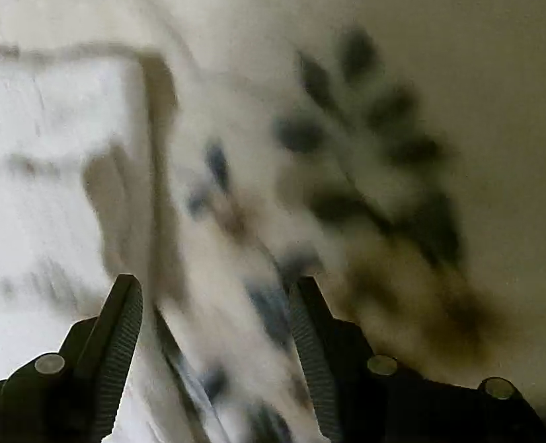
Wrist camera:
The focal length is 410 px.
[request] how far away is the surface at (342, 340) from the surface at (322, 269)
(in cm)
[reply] Just about 6.5 centimetres.
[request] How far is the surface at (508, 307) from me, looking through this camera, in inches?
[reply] Its depth is about 4.8 inches.
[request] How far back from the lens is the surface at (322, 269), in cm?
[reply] Somewhere near 15.8 centimetres.
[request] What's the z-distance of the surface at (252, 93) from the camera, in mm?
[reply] Roughly 156 millimetres.
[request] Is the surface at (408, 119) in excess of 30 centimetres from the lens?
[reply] no
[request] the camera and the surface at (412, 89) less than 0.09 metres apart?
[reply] no
